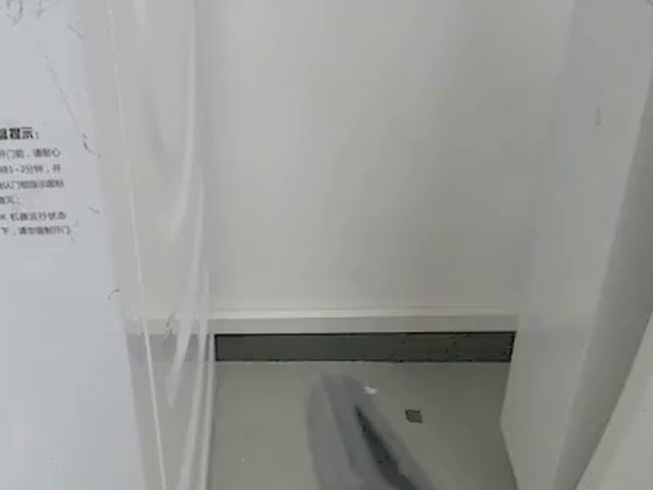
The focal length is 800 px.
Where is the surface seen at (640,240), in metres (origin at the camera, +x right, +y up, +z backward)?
(0.197, 0.000, -0.572)

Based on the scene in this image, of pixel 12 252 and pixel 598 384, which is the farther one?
pixel 598 384

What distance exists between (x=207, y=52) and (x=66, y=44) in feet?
1.808

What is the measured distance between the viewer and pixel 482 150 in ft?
2.909

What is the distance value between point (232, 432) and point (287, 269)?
7.88 inches

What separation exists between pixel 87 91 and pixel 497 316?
2.463ft

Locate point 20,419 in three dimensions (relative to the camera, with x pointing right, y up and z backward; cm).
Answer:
(-14.8, -8.4, -36.0)

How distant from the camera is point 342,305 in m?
0.965

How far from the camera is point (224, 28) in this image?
813mm

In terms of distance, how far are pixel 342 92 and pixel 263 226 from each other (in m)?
0.167

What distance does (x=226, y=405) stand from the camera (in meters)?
0.917

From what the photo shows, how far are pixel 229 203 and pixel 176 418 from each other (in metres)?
0.417

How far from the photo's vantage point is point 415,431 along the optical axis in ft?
2.914

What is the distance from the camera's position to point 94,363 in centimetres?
34.8

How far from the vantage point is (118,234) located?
334mm

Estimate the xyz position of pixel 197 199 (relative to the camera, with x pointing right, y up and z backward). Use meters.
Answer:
(-0.123, 0.045, -0.763)

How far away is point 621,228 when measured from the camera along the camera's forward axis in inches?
22.49

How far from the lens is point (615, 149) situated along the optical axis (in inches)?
22.83

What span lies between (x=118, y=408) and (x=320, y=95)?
54.7cm
